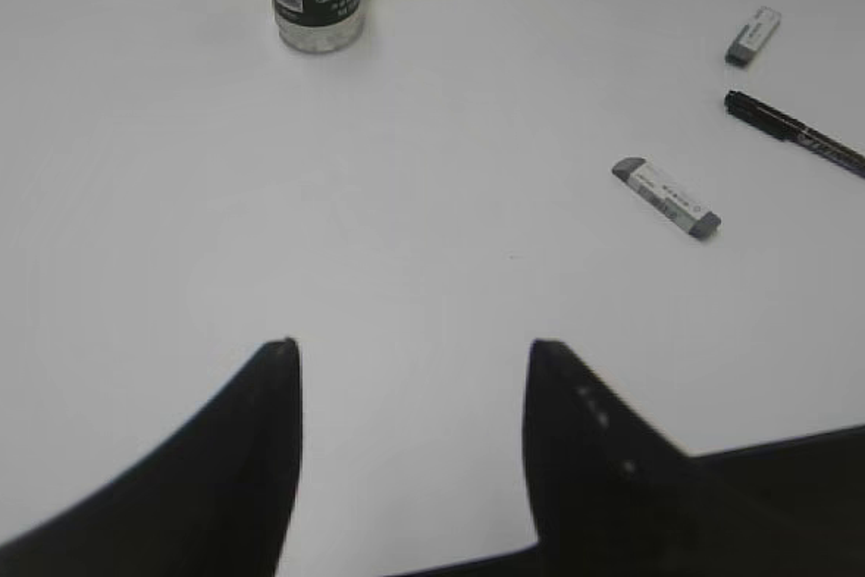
Sideways direction for the eraser at column 645, row 179 to reach alignment with the gripper, in image terms: left.
The gripper backs away from the pen at column 745, row 107 by moving to the left.
